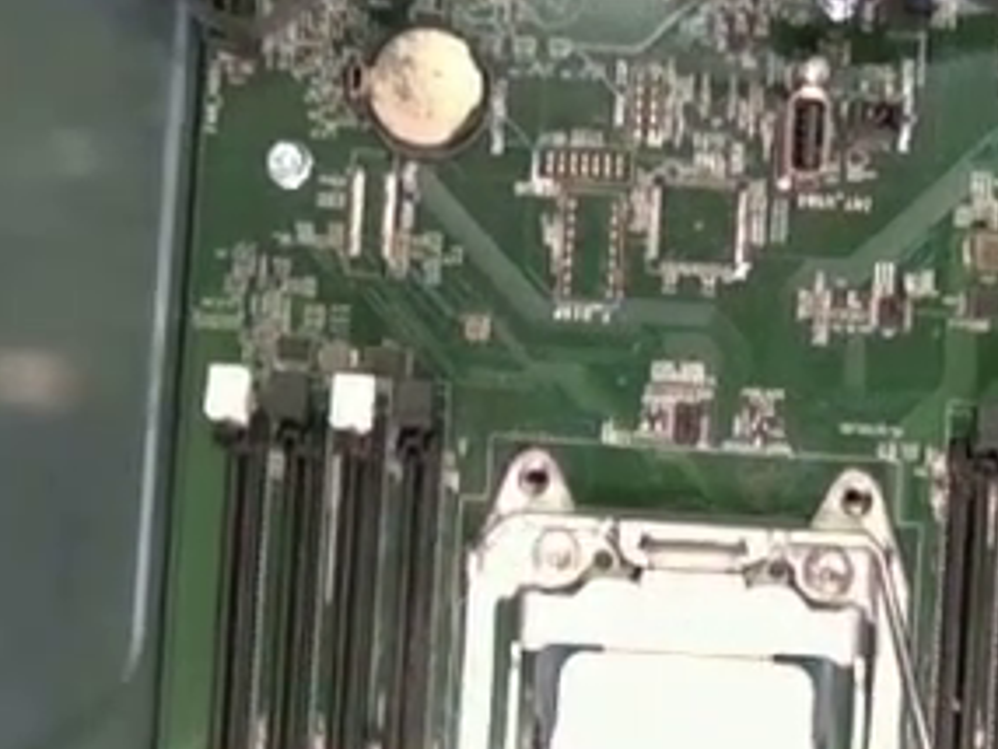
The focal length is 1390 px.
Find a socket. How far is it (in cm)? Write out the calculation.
Position in the image: (530, 589)
Endpoints: (460, 719), (922, 719)
Apparent span = 922 - 460 = 462 px
True span ≈ 8.0 cm
Distance from the camera = focal length * true span / apparent span = 1390 * 8.0 / 462 = 24.1 cm
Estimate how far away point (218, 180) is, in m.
0.244
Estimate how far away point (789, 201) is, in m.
0.244
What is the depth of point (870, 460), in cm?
24.2
